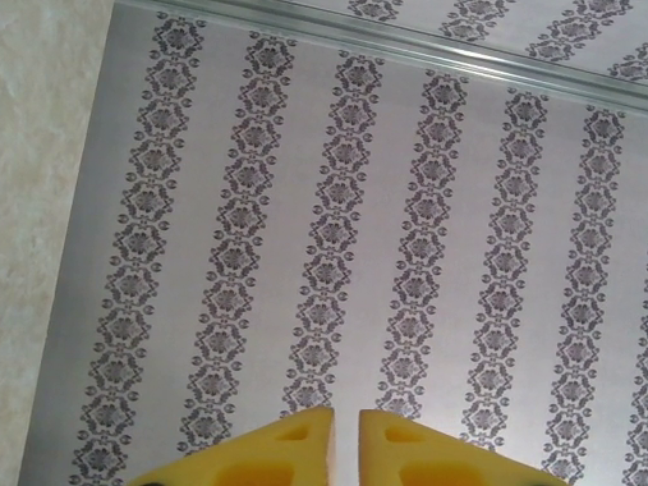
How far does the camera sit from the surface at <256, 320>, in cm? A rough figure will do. Approximately 72 cm
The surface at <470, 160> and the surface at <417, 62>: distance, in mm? Approximately 171 mm
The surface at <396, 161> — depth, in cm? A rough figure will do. Approximately 75 cm
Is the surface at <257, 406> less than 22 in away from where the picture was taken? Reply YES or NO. NO
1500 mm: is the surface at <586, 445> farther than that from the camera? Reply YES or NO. NO
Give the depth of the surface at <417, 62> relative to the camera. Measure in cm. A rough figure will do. Approximately 76 cm
